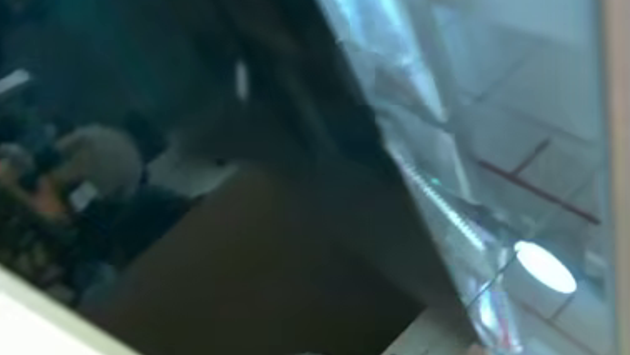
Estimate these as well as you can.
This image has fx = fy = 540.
Q: Going by depth from the camera, is the point at (280, 142) the nearer one relative to the point at (320, 304)?
A) Yes
B) No
A: A)
Q: Please report the distance between the lens and the point at (330, 60).
A) 161 centimetres
B) 66 centimetres
C) 103 centimetres
D) 43 centimetres
A: B)
Q: Need depth of the point at (304, 117) from the camera.
A) 364 centimetres
B) 68 centimetres
C) 118 centimetres
D) 208 centimetres
A: B)
